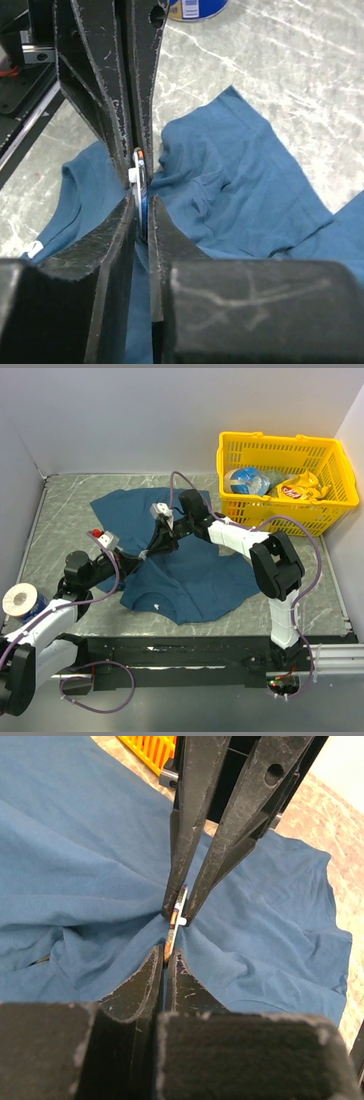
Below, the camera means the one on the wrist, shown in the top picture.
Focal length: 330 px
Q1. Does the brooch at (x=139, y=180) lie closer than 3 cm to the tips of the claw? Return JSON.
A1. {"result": true}

